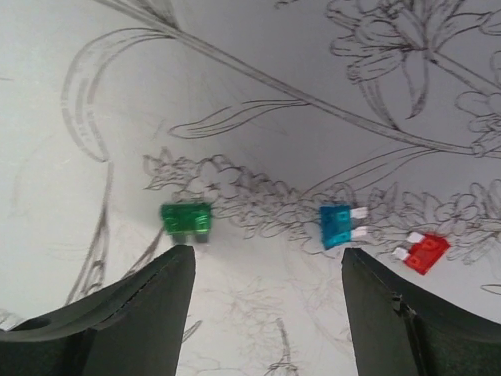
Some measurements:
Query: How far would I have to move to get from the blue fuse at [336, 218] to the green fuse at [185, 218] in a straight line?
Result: 5.9 cm.
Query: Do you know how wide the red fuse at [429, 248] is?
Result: 1.7 cm.
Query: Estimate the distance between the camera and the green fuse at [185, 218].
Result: 15.0 cm.
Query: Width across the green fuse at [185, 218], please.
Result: 1.8 cm.
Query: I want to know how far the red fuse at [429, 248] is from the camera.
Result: 17.0 cm.
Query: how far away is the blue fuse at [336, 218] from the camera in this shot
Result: 15.6 cm.
